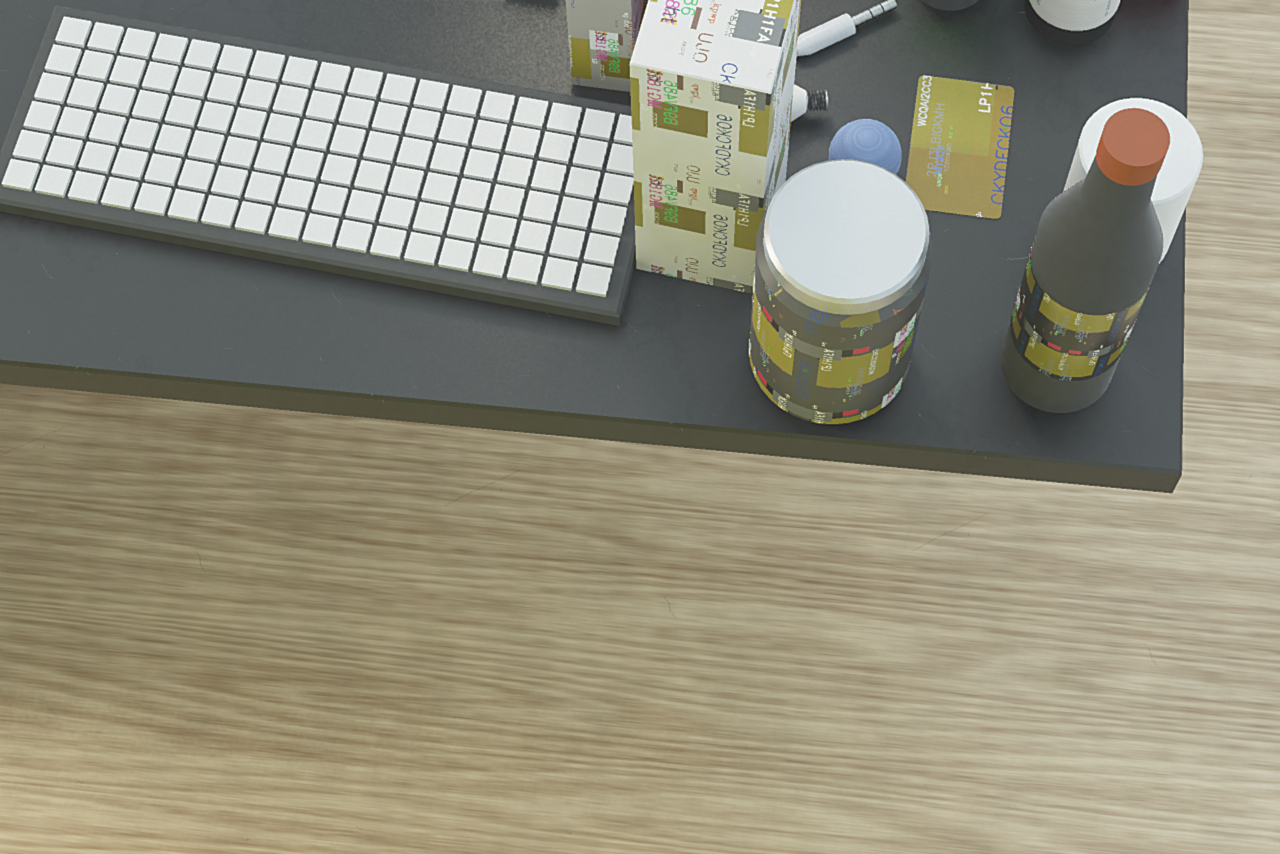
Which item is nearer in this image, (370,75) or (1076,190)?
(1076,190)

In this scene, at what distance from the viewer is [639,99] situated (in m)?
1.087

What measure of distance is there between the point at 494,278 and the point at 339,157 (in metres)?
0.114

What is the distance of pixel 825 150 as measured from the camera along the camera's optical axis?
1276 mm

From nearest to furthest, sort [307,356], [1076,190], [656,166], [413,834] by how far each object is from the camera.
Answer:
[1076,190], [656,166], [307,356], [413,834]

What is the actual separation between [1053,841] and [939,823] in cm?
9.1

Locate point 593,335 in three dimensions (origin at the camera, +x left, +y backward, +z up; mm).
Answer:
(25, -1232, 49)

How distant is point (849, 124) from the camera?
1244 millimetres

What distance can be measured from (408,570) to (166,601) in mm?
204

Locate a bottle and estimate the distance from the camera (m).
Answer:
(1089, 271), 1.075 m

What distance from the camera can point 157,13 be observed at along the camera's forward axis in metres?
1.319

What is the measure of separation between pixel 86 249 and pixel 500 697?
724 millimetres

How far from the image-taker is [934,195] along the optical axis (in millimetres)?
1262

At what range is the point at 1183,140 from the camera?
117.5 cm

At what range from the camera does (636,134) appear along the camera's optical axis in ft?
3.665

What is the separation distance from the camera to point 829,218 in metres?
1.099

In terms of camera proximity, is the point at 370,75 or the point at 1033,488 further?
the point at 1033,488

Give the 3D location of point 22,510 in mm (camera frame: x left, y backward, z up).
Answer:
(527, -1952, -71)

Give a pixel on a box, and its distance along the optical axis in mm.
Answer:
(710, 132), 1098 mm
